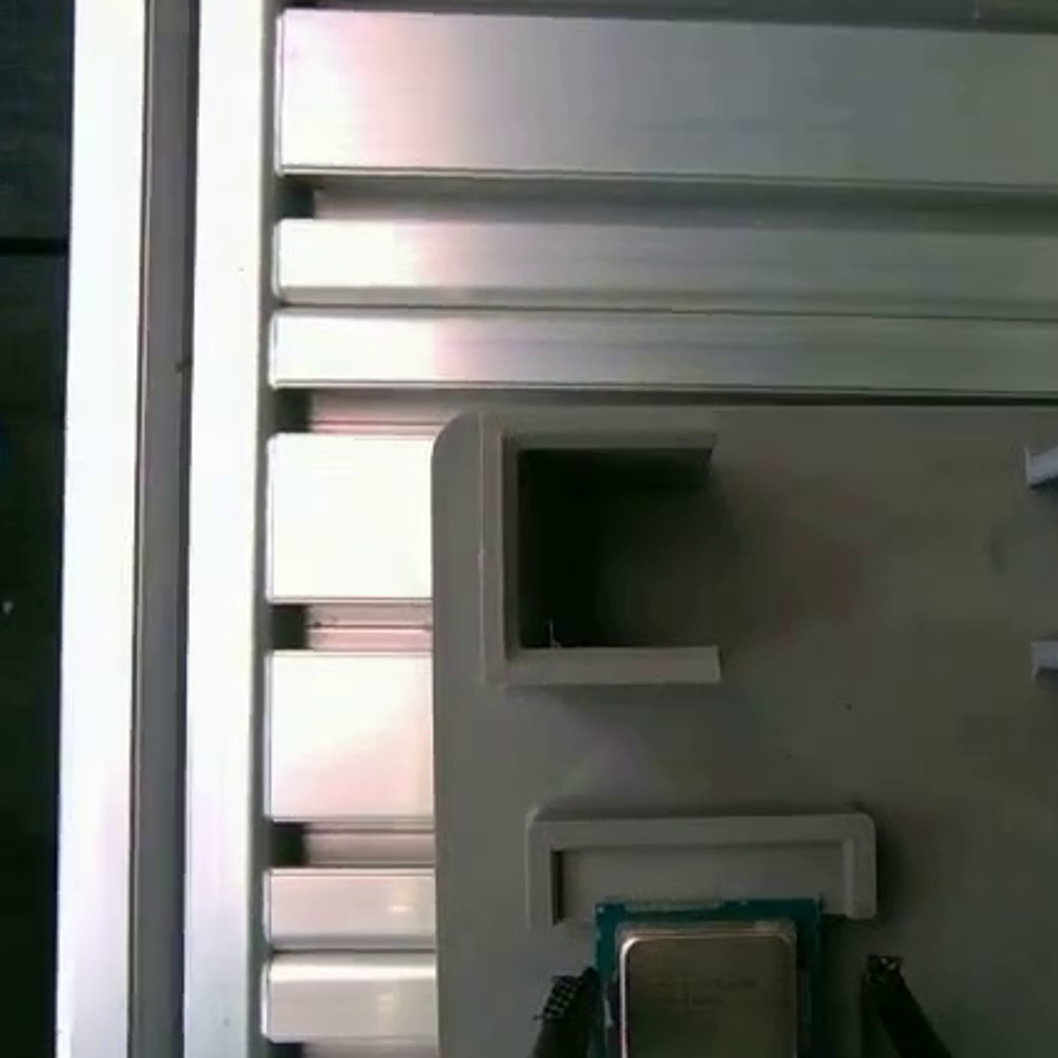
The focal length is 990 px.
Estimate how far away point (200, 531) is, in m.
0.180
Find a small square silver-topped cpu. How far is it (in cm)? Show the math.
Position in the image: (708, 1044)
Edges: (618, 1019), (797, 1019)
Span in pixels = 797 − 618 = 179 px
Actual span ≈ 3.0 cm
Distance from the camera = focal length × actual span / span in pixels = 990 × 3.0 / 179 = 16.6 cm
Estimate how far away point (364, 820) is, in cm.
18.1
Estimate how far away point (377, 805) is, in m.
0.180
